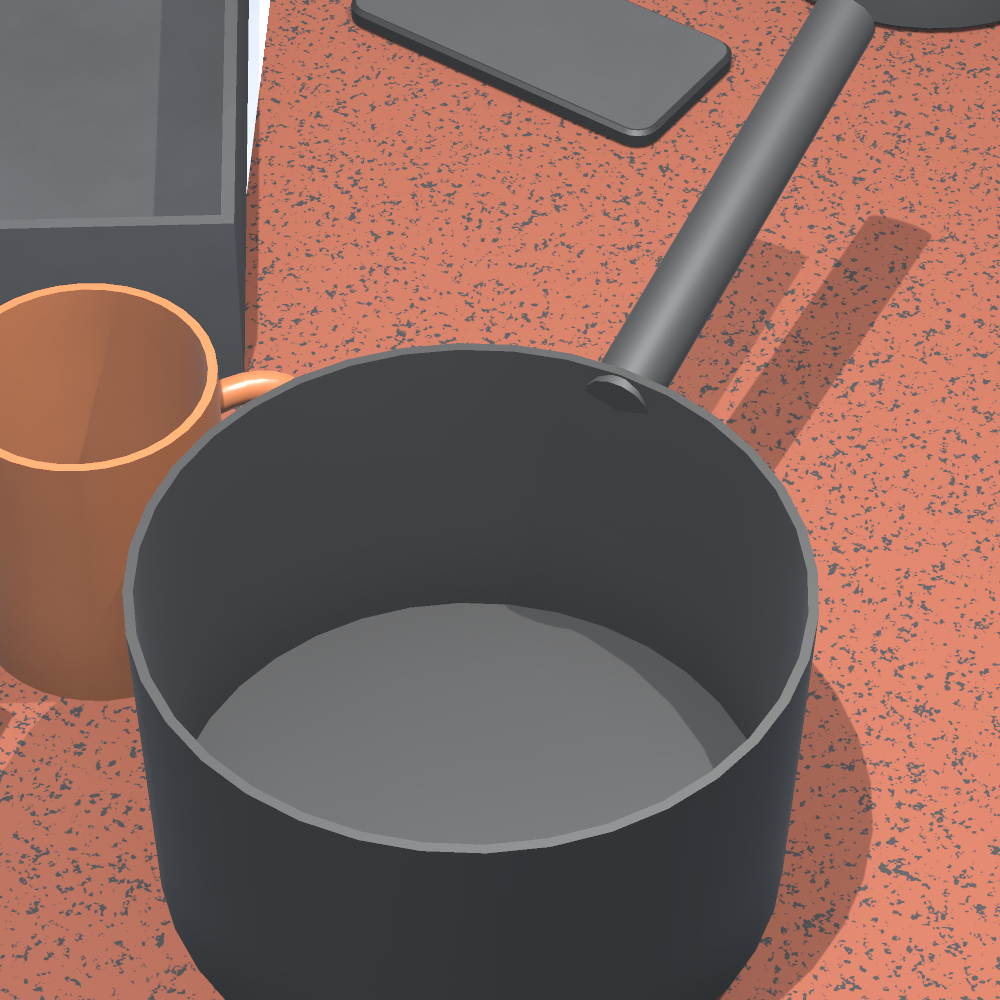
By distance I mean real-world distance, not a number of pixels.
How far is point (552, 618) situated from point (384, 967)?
0.645 ft

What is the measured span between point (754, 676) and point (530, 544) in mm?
90

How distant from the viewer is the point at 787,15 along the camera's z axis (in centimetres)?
139.5

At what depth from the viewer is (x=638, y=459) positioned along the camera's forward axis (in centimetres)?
110.4

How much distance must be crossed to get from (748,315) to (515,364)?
198 millimetres

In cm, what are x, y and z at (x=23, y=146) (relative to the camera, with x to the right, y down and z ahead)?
(-17.8, -13.2, 133.2)

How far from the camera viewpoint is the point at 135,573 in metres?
1.027

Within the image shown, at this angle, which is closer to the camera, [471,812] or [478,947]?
[478,947]

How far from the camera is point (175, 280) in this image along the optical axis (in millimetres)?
1211

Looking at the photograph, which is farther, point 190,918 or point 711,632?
point 711,632

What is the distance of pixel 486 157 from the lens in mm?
1334

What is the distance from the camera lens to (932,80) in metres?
1.368

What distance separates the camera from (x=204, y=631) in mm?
1108

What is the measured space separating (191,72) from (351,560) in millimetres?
294

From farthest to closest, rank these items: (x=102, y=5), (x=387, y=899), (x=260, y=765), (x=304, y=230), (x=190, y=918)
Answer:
1. (x=102, y=5)
2. (x=304, y=230)
3. (x=260, y=765)
4. (x=190, y=918)
5. (x=387, y=899)

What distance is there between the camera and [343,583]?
3.772 feet

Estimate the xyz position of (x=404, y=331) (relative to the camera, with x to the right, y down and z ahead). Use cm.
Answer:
(-3.4, -6.0, 126.7)
